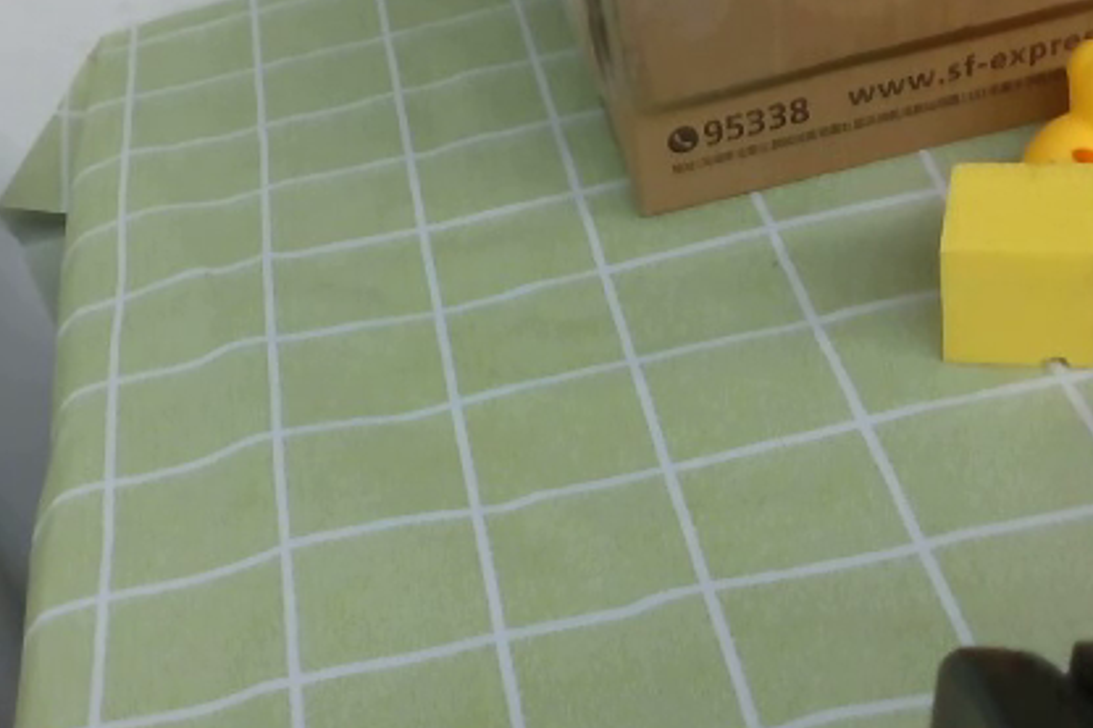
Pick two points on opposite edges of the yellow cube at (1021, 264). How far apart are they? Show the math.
True size ≈ 4.9 cm
Edge pixels: (1019, 365), (1024, 168)
Apparent size = √((1024 − 1019)² + (365 − 168)²) = 197 px
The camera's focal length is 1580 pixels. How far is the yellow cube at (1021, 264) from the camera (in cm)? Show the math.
Depth = focal length × true size / apparent size = 1580 × 4.9 / 197 = 39.3 cm
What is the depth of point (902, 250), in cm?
44.2
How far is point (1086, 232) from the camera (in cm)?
37.8
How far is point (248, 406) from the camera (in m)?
0.449
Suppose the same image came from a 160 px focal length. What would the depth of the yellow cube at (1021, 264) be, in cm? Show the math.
Depth = focal length × true size / apparent size = 160 × 4.9 / 197 = 4.0 cm
